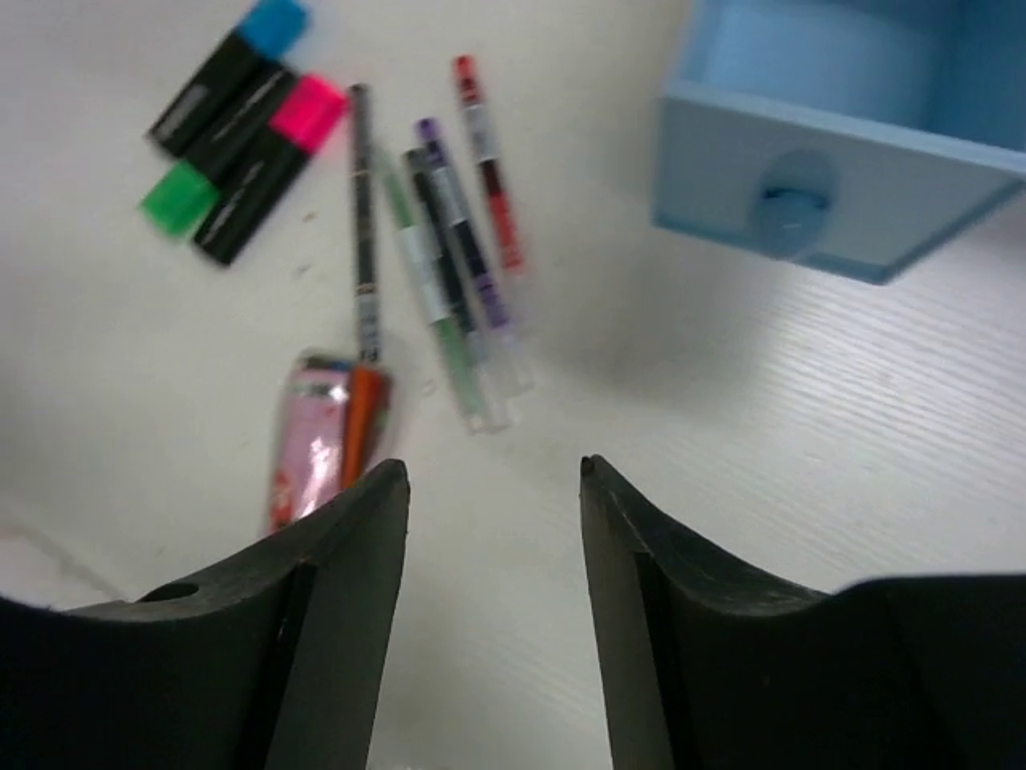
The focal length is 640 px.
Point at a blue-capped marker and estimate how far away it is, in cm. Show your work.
Position in the image: (273, 24)
Edge pixels: (210, 55), (242, 87)
Size in the image = sqrt((242 - 210)^2 + (87 - 55)^2) = 45 px
True size: about 2.4 cm
Distance from the camera = focal length * true size / size in the image = 640 * 2.4 / 45 = 34.1 cm
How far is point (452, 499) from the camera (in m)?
0.282
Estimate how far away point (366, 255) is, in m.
0.299
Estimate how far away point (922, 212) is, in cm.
14.1
